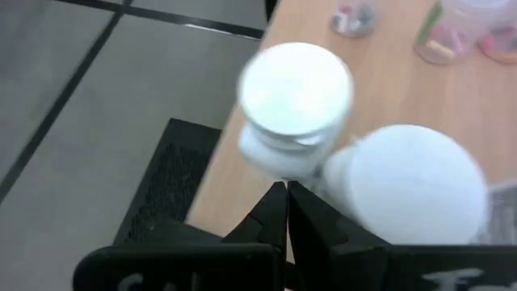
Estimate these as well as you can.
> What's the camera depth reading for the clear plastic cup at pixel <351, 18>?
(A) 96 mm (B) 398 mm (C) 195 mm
C
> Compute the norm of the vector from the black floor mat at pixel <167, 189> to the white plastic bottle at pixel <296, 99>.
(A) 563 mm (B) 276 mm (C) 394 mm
A
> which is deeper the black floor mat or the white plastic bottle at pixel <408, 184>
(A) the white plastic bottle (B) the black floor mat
B
